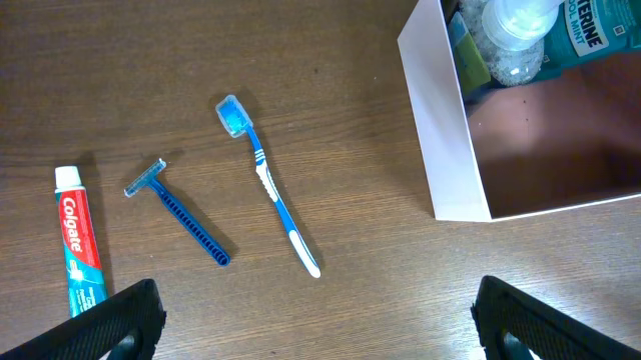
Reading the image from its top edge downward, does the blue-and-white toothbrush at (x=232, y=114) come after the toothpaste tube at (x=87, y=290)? no
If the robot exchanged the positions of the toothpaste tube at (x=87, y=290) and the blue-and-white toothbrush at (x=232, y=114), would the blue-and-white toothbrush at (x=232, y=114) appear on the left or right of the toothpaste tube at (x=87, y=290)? left
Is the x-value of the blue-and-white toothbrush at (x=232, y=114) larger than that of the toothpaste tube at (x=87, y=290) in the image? yes
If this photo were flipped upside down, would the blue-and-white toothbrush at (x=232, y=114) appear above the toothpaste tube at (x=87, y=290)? no
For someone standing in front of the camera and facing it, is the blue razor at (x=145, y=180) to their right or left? right
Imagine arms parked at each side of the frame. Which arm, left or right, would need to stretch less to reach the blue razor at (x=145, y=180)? left
